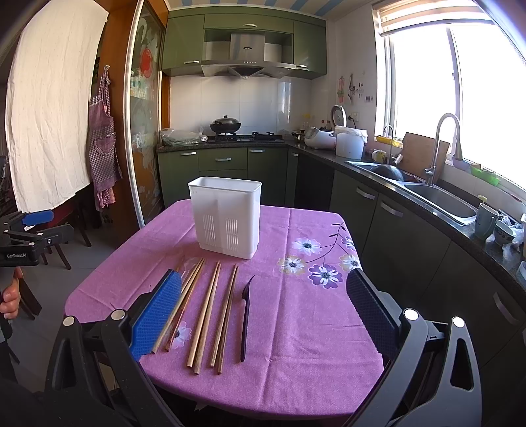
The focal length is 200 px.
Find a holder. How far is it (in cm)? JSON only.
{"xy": [227, 217], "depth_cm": 39.1}
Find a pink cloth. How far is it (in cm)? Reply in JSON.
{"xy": [279, 328], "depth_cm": 27.6}
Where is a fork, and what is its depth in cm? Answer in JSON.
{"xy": [245, 315], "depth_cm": 29.5}
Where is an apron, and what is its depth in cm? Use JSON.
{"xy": [104, 145], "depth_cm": 100.6}
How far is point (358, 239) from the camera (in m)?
0.936
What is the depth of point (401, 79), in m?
1.047
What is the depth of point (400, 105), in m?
1.153
